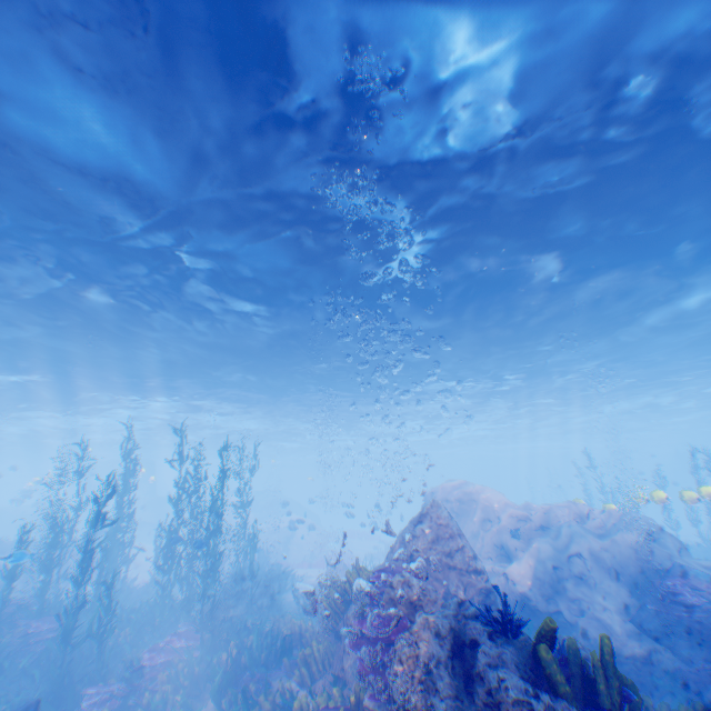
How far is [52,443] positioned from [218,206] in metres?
48.4

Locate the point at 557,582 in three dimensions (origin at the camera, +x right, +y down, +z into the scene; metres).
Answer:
(6.85, 7.71, 12.07)

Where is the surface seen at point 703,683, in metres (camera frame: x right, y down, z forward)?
(8.63, 8.14, 8.81)

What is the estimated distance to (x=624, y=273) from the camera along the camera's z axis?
46.4 feet

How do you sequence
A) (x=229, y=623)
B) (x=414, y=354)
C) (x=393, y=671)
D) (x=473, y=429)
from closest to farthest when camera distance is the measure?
1. (x=393, y=671)
2. (x=229, y=623)
3. (x=414, y=354)
4. (x=473, y=429)

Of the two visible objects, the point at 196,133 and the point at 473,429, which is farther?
the point at 473,429

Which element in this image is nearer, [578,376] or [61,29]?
[61,29]

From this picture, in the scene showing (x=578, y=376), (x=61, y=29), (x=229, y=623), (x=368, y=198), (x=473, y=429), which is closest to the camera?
(x=61, y=29)

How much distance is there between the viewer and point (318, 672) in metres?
8.53

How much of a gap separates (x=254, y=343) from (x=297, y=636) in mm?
12587

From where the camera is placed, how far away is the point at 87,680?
9695 mm

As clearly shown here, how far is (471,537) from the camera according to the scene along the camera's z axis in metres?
16.6

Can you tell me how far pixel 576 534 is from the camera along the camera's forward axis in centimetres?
1326

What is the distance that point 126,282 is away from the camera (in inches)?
521

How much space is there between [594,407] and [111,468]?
5696 centimetres

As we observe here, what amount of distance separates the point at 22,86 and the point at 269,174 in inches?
193

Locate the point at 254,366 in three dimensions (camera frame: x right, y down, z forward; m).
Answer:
(-6.16, 0.65, 21.77)

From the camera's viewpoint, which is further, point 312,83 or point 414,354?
point 414,354

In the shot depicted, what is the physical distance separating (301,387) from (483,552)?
15.6 meters

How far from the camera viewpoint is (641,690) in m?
9.73

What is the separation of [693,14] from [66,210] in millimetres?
14828

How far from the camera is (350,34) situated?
21.3 feet

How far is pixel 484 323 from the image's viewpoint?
17766 millimetres
